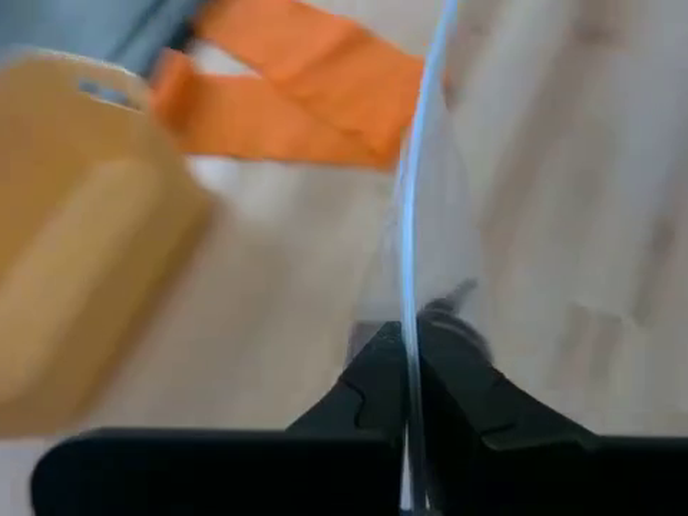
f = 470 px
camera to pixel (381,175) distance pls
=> 37.9 cm
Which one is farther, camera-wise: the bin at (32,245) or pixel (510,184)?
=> the bin at (32,245)
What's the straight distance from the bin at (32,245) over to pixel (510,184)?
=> 42.7 cm
